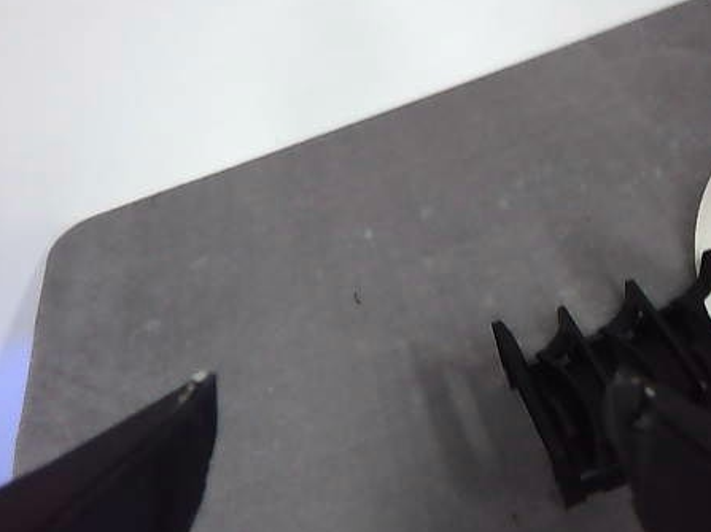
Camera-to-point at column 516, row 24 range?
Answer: 84.9 cm
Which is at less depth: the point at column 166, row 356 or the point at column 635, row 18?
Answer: The point at column 166, row 356
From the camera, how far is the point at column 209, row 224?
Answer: 85.0 cm
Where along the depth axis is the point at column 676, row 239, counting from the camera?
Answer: 63.4 cm
